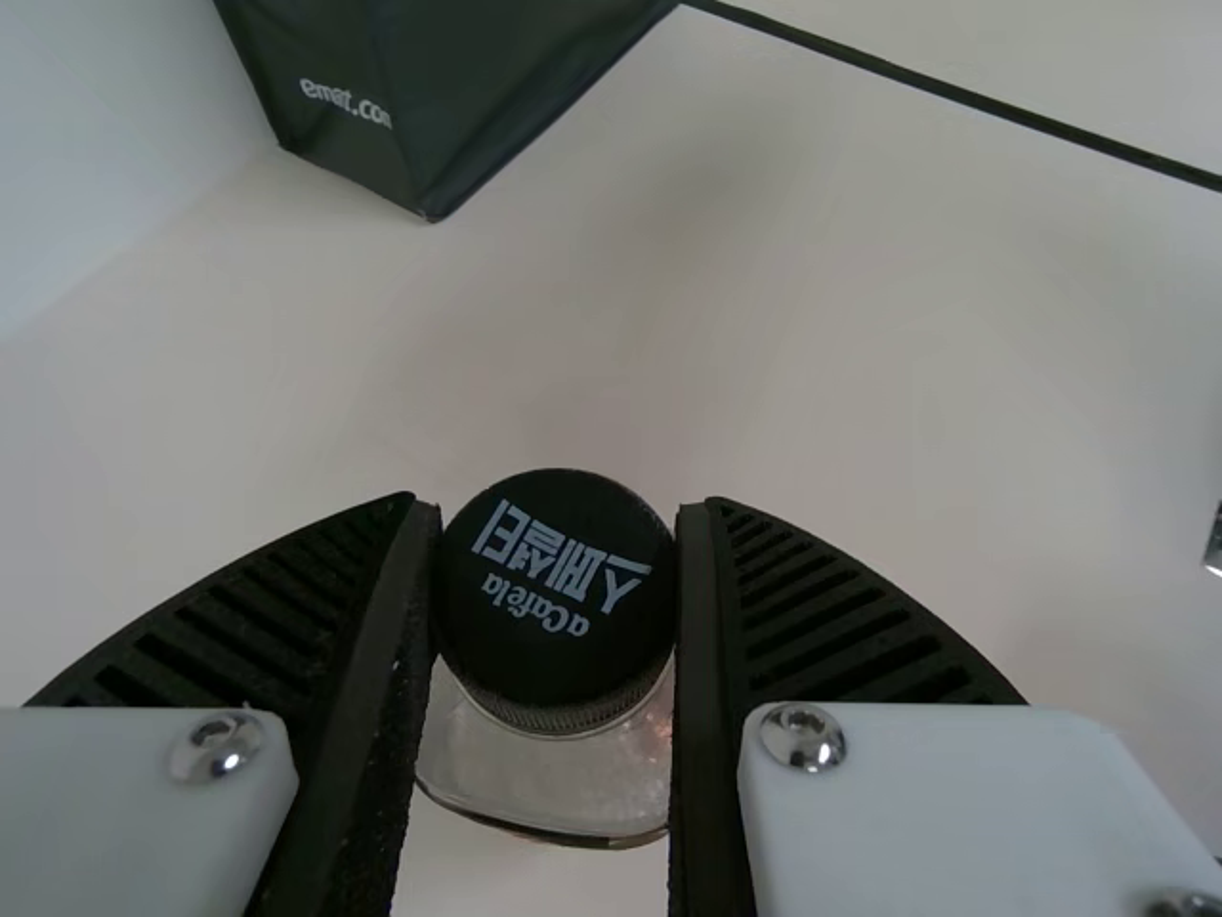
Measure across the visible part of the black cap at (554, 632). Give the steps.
Physical size ≈ 4.1 cm
Edge pixels: (554, 470), (554, 732)
Size in pixels = 732 − 470 = 262 px
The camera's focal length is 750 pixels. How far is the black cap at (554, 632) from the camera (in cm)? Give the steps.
Depth = focal length × physical size / size in pixels = 750 × 4.1 / 262 = 11.7 cm
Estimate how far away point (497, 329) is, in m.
0.397
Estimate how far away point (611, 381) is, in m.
0.379
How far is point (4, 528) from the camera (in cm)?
34.0
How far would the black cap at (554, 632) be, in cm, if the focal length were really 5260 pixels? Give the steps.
Depth = focal length × physical size / size in pixels = 5260 × 4.1 / 262 = 82.3 cm
